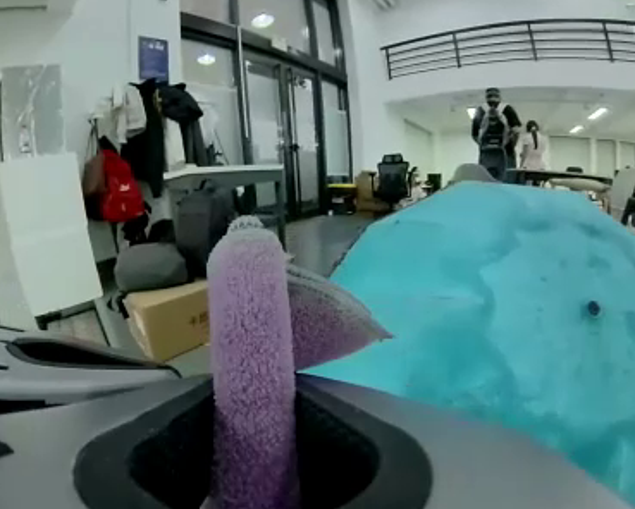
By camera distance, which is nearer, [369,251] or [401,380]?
[401,380]

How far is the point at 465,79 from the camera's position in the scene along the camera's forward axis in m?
4.42

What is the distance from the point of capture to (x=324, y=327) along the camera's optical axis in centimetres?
12.0

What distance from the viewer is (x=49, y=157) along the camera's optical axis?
989 millimetres

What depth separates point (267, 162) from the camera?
3461 mm

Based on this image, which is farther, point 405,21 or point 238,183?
point 405,21

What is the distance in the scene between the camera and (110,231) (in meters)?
1.64

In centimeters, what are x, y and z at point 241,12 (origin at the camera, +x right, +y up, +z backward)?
(-87.3, 337.4, -267.9)

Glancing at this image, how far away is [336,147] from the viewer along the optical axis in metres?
4.71

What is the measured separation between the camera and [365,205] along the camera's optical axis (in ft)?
15.02

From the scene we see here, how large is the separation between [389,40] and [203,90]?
4949mm

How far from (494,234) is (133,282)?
3.709ft

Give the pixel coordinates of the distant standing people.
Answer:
(496, 129)

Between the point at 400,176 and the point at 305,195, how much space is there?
5.042 feet

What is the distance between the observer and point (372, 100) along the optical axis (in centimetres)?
495.6

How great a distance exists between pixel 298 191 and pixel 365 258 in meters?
3.60

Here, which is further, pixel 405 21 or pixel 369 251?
pixel 405 21

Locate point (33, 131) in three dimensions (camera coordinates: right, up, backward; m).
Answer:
(-1.762, 0.803, -0.932)
